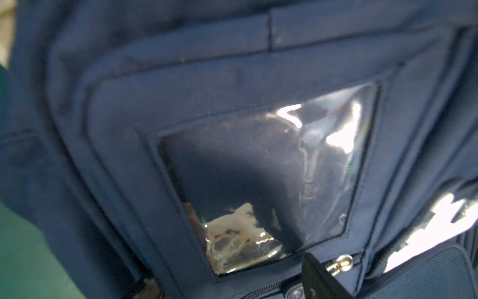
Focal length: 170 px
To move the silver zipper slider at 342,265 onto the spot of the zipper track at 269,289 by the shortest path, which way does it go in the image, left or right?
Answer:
Left.
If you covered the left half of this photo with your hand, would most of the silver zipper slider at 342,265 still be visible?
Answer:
Yes.
